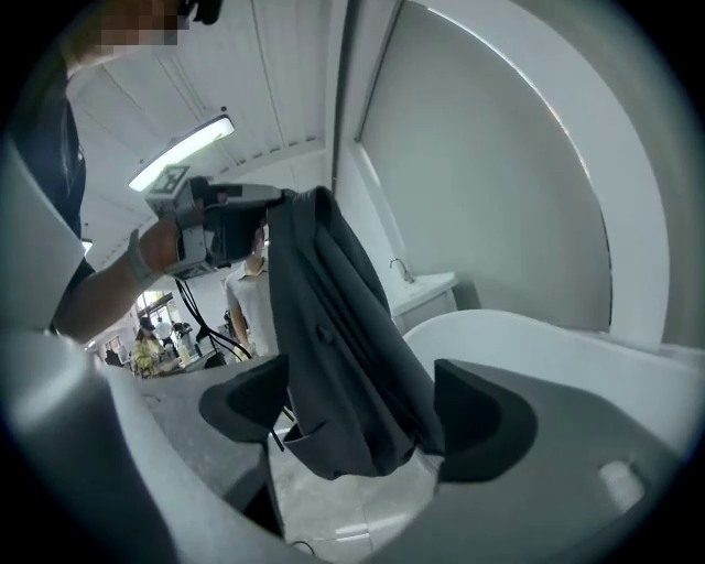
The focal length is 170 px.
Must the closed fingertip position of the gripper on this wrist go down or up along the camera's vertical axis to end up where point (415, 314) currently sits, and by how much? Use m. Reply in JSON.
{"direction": "down", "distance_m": 0.171}

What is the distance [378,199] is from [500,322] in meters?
1.643

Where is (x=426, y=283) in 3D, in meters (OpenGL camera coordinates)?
(0.551, -0.043, -1.219)

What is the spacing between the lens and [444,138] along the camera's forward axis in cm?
78.1

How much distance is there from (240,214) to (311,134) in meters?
2.466

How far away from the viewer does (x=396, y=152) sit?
1271 millimetres

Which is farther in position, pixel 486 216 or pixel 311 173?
pixel 311 173

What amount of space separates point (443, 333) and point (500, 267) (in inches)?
20.50

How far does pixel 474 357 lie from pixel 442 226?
92.1cm

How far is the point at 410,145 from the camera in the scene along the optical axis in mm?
1078

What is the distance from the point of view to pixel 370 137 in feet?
4.981

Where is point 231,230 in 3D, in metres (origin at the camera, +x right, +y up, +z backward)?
(-0.181, 0.070, -0.209)

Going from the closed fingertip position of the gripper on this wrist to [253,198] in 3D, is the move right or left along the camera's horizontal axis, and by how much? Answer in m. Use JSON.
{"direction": "left", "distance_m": 0.131}

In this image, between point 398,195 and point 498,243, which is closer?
point 498,243

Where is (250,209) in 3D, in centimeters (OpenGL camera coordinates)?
(-15.2, 10.0, -21.1)

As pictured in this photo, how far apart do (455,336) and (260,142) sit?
9.060ft

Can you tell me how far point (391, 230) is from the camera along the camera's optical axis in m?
1.786

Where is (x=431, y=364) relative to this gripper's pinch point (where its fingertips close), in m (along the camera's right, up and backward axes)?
(0.385, -0.373, -0.626)

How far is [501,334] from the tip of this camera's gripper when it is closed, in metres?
0.923

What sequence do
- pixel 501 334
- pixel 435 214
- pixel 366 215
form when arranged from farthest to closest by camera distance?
1. pixel 366 215
2. pixel 435 214
3. pixel 501 334

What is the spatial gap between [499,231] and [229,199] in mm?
1115

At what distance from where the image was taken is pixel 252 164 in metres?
1.800

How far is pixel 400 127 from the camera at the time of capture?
1060 millimetres

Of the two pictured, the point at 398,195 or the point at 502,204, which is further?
the point at 398,195

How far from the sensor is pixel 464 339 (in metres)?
0.760

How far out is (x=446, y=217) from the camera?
1.075m

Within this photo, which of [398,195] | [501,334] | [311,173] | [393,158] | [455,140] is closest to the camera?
[501,334]
